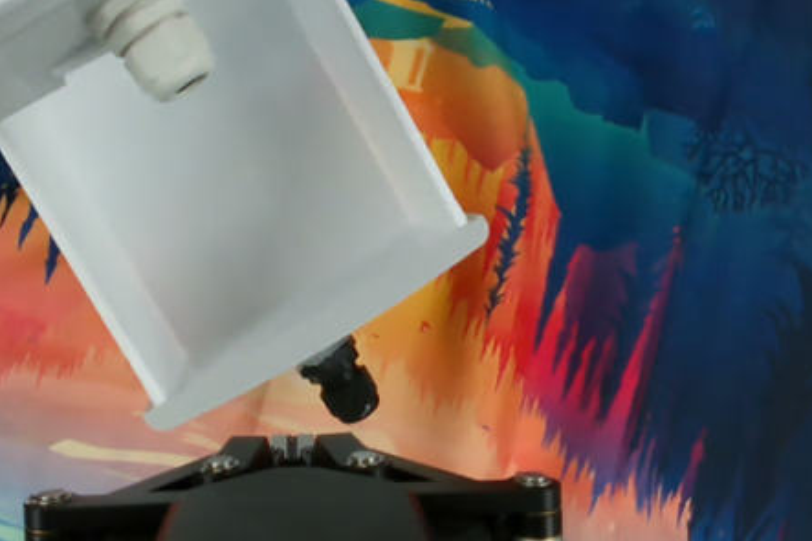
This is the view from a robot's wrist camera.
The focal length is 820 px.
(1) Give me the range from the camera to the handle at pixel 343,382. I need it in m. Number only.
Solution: 0.367
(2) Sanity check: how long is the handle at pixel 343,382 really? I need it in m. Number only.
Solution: 0.038
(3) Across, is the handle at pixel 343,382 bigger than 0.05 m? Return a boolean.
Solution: False
